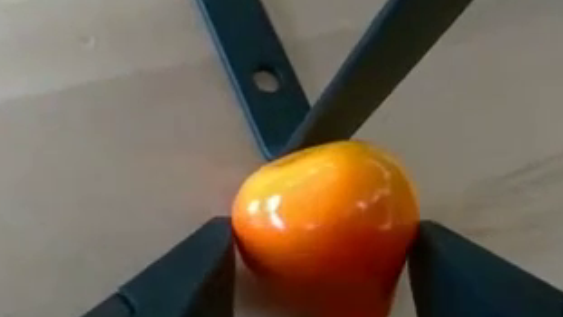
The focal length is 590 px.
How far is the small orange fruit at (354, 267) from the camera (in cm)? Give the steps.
Actual size: about 2.7 cm
Opposite edges: (300, 314), (419, 213)
Apparent size = sqrt((419 - 300)^2 + (314 - 213)^2) = 156 px
Depth = focal length * actual size / apparent size = 590 * 2.7 / 156 = 10.2 cm
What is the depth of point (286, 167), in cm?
10.0
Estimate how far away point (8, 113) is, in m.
0.113
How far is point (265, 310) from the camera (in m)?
0.109
